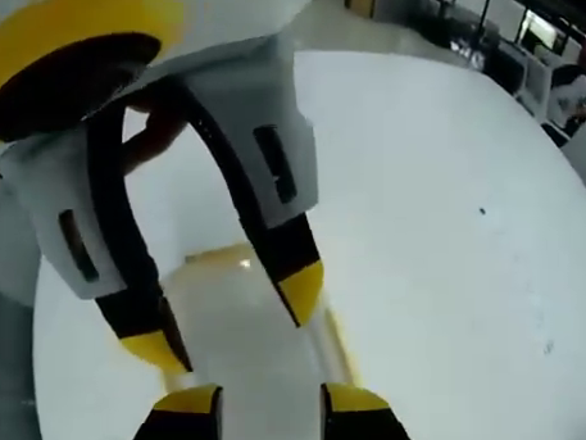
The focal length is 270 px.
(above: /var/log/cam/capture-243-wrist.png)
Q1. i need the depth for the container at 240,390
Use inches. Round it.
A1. 7

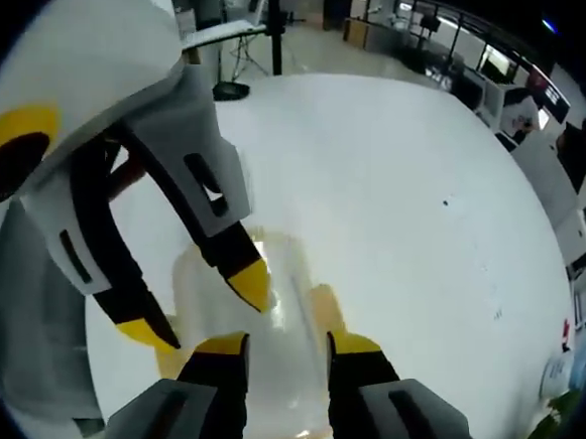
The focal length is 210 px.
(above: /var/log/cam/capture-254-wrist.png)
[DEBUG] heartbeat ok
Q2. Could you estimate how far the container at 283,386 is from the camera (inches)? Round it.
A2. 6

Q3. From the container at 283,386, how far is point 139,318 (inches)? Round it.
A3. 6

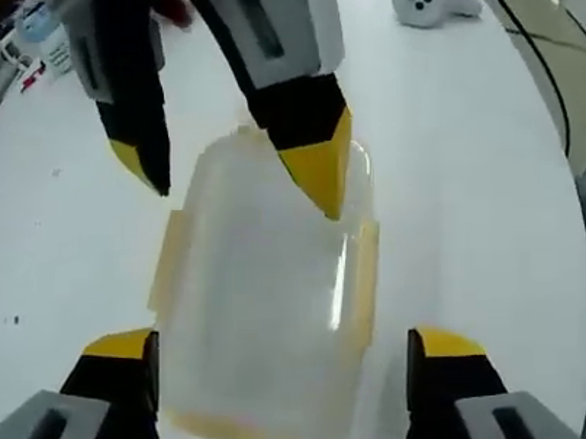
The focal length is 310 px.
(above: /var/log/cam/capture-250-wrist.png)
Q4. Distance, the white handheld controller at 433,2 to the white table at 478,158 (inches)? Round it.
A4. 8

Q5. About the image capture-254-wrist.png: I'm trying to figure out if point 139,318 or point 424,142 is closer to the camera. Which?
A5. point 139,318

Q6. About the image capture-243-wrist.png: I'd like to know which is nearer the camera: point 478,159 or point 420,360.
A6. point 420,360

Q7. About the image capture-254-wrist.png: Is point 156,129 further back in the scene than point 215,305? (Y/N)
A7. N

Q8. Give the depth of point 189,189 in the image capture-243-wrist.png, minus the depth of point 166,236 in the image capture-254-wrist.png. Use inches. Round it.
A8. 2

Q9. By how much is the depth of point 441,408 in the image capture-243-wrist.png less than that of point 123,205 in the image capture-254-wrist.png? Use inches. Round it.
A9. 4

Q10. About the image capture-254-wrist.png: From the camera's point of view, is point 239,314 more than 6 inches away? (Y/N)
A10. Y

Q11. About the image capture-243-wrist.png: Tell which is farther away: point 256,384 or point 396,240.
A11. point 396,240

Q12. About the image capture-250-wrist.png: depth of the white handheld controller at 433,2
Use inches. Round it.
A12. 11

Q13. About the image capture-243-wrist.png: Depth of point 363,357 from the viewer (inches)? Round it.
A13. 8

